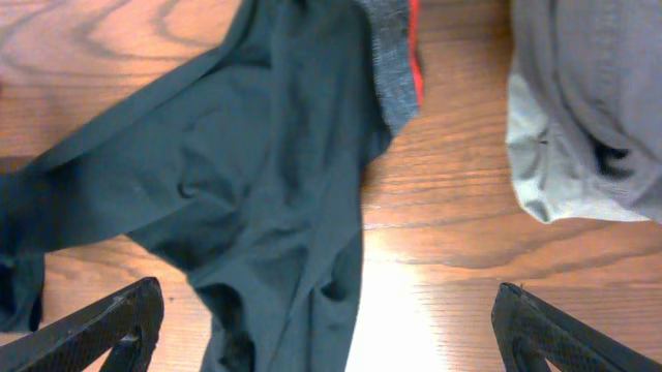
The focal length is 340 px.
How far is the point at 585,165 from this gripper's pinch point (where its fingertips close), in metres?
0.17

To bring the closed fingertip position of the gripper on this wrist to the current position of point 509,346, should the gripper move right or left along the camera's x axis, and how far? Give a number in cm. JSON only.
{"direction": "right", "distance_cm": 4.8}

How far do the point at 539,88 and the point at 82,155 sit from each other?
397mm

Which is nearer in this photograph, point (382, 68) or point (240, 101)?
point (382, 68)

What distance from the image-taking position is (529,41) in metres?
0.21

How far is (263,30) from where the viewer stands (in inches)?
11.21

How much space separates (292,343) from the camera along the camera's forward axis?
0.29 metres

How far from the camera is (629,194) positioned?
17.4 centimetres

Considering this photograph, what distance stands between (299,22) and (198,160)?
5.99 inches

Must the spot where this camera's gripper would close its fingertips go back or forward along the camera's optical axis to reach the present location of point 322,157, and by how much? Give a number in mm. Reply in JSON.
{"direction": "forward", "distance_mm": 152}

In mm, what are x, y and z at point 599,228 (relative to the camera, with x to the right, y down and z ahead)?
(197, 32, 241)

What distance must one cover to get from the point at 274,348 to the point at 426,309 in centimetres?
13.6

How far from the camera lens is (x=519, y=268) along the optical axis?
0.833ft

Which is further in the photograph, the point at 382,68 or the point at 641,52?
the point at 382,68

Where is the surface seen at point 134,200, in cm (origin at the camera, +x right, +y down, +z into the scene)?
(-18.7, 1.6, 32.3)

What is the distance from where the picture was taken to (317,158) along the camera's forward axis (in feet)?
0.81

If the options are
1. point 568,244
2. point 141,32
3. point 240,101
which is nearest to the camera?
point 568,244

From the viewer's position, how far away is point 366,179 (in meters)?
0.28

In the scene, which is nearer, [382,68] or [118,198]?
[382,68]

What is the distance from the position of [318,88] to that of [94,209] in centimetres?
25.9

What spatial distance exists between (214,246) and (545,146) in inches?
10.64

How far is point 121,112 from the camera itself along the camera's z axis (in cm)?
32.1

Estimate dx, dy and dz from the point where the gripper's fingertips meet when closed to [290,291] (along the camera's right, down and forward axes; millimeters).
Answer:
(-31, 55, 185)

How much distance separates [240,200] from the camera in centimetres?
30.0

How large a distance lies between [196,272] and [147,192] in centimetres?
9.5

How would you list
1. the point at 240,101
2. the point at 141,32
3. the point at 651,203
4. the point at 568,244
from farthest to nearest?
the point at 141,32 → the point at 240,101 → the point at 568,244 → the point at 651,203

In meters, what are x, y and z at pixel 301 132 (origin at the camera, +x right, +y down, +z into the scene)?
(-0.019, -0.038, 0.246)
